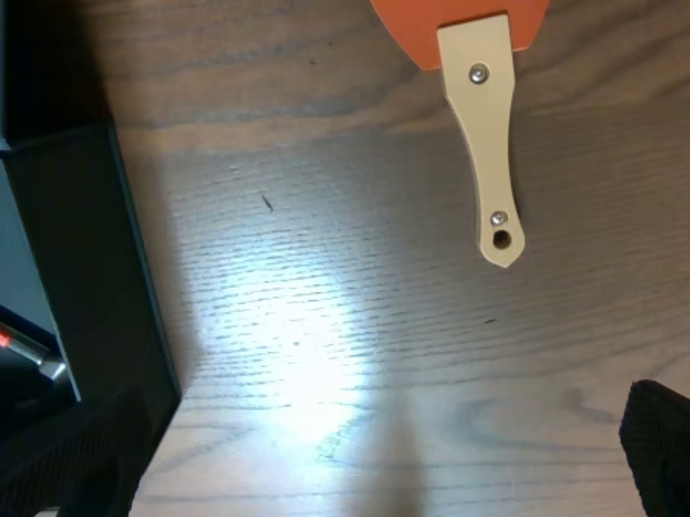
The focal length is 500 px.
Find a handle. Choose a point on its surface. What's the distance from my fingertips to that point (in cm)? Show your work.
Where the fingertips would meet: at (381, 421), depth ≈ 9.5 cm
Handle: at (473, 42), depth ≈ 23.2 cm
Forward = object depth - fingertip depth = 23.2 - 9.5 = 13.7 cm
Right of the fingertips ≈ 4.3 cm
Down from the fingertips ≈ -12.8 cm
Distance = sqrt(forward^2 + right^2 + down^2) = sqrt(13.7^2 + 4.3^2 + (-12.8)^2) = 19.2 cm
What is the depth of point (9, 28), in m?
0.185
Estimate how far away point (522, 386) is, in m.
0.323
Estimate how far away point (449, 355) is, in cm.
31.3
